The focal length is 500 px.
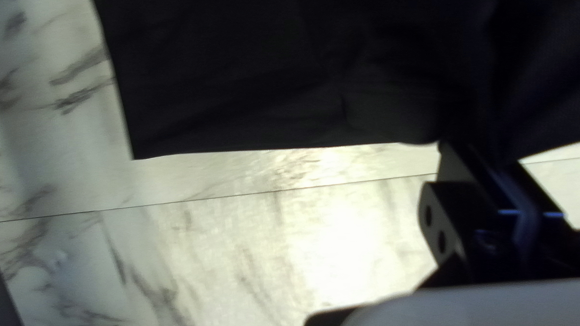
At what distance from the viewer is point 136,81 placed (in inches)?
14.69

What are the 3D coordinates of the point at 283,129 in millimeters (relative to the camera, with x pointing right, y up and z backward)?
(-5, 23, -353)

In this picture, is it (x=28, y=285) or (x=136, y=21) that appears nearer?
(x=136, y=21)

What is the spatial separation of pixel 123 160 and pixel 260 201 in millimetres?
125

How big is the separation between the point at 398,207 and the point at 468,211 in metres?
0.223

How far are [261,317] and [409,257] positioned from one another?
5.49 inches

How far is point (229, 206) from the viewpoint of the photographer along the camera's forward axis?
0.394 meters

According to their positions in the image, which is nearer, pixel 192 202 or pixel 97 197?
pixel 192 202

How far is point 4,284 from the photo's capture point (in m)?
0.520

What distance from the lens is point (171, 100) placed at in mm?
371

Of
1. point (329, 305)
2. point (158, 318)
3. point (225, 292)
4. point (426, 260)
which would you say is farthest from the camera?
point (158, 318)

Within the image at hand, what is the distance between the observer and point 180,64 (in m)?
0.359

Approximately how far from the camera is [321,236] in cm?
37.5

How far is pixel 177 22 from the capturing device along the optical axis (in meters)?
0.347

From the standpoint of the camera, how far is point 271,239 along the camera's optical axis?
1.281 feet

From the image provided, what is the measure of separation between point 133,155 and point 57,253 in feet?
0.530

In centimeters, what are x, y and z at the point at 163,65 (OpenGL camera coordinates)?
(-9.2, 7.1, -36.2)

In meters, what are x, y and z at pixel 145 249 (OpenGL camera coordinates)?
(-0.128, -0.077, -0.436)

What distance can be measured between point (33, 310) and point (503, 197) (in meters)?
0.528

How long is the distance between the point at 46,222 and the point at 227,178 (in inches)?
8.13

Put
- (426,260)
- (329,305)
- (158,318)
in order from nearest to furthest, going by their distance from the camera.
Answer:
(426,260) < (329,305) < (158,318)

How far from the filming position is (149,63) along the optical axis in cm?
36.4

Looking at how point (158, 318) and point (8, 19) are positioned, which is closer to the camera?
point (8, 19)
